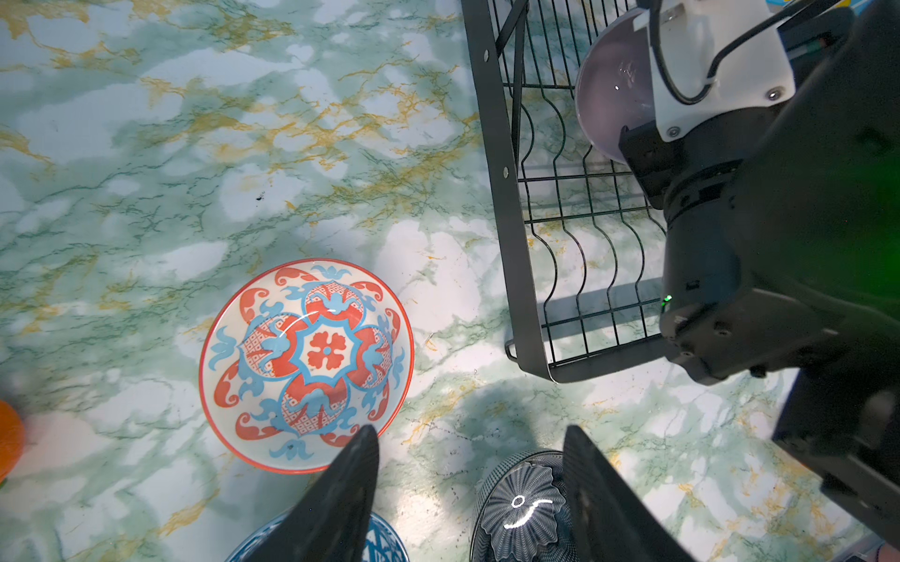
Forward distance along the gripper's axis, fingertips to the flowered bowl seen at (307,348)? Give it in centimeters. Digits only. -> 12.7
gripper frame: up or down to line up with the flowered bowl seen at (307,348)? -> down
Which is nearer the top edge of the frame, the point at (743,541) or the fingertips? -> the fingertips
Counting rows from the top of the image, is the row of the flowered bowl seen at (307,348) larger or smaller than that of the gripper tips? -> smaller
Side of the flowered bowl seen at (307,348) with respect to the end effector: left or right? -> left
